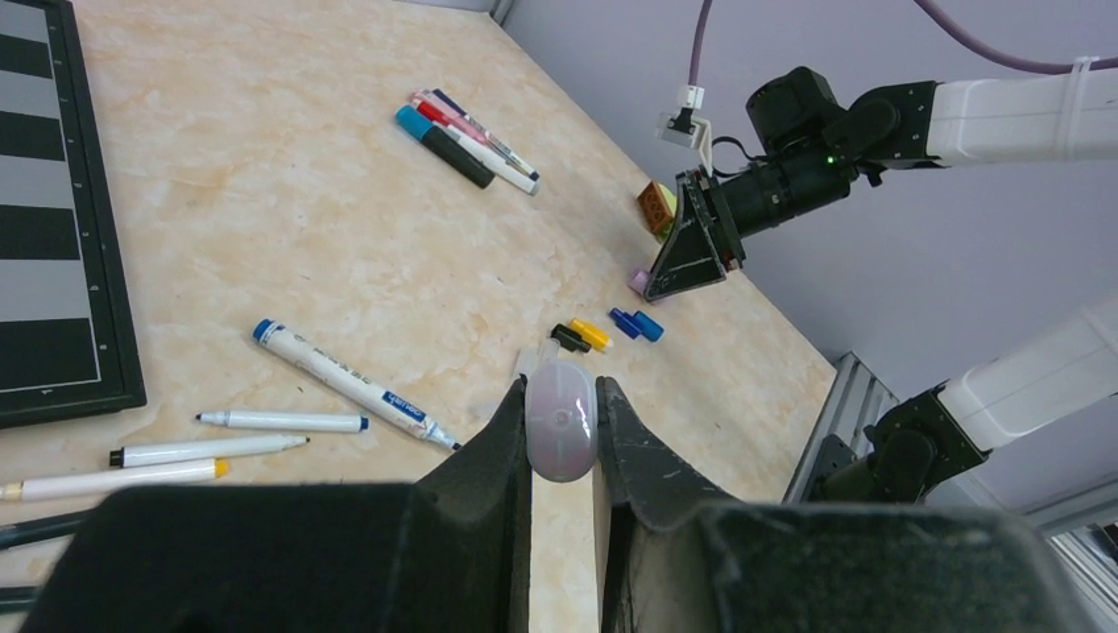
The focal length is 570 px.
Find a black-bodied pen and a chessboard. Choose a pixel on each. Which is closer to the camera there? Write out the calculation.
Black-bodied pen: pixel (413, 121), depth ~ 53.4 cm
Chessboard: pixel (71, 376), depth ~ 25.0 cm
Depths: 25.0 < 53.4
Closer: chessboard
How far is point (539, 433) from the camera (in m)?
0.110
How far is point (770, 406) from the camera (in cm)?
58.8
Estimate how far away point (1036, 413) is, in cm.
39.8
